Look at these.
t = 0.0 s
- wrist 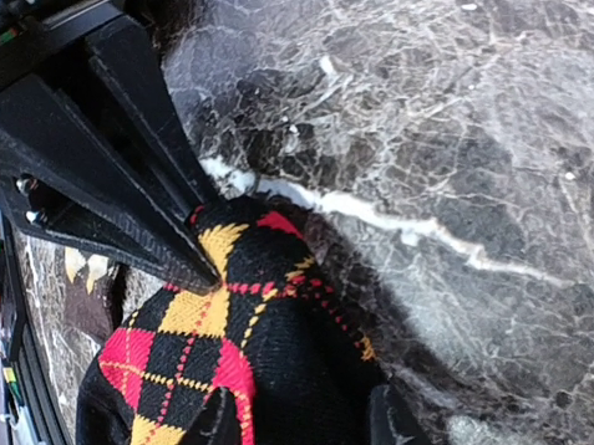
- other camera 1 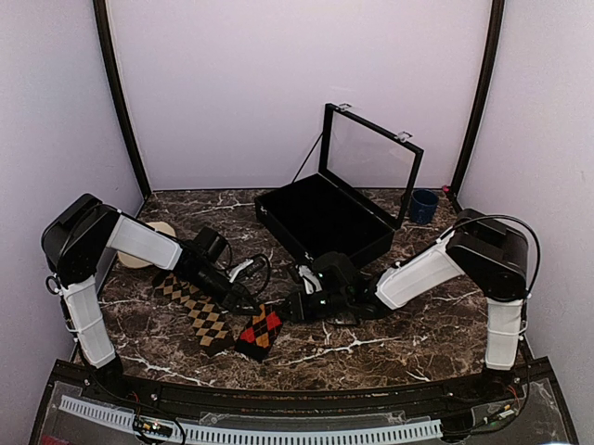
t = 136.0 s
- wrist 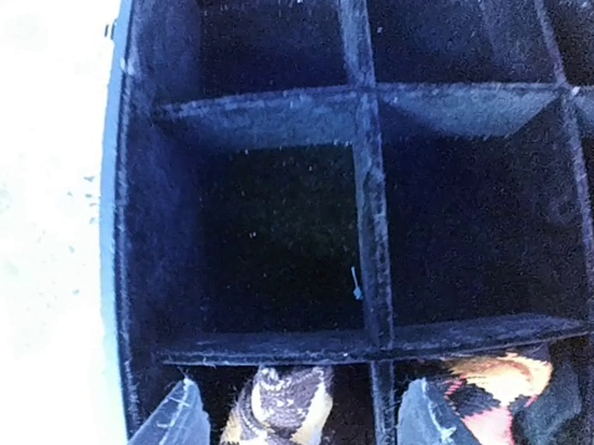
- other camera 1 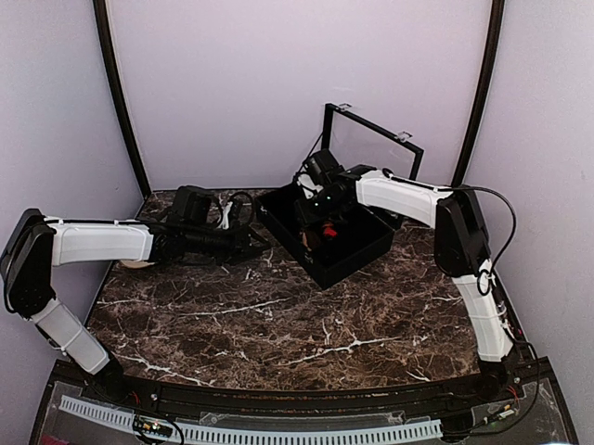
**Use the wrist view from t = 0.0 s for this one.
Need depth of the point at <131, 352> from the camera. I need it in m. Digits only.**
0.150

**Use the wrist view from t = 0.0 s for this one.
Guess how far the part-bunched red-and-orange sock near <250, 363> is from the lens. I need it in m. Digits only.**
0.096

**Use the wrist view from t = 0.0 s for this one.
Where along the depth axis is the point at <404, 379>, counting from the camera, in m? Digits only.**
0.094

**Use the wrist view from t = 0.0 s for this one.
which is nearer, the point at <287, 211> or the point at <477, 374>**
point at <477, 374>

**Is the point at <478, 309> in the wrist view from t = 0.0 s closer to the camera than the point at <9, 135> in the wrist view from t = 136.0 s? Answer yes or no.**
yes

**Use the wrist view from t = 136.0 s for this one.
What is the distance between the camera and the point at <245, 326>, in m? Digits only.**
0.182

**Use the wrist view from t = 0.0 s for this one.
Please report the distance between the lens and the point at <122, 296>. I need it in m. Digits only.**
0.188

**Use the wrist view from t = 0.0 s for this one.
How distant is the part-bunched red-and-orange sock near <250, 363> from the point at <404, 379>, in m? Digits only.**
0.036

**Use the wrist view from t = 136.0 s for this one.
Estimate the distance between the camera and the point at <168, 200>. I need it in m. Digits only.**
0.154

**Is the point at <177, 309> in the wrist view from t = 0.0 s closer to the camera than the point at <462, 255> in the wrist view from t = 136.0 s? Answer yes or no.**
yes

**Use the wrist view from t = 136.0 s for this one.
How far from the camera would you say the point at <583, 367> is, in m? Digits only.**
0.121

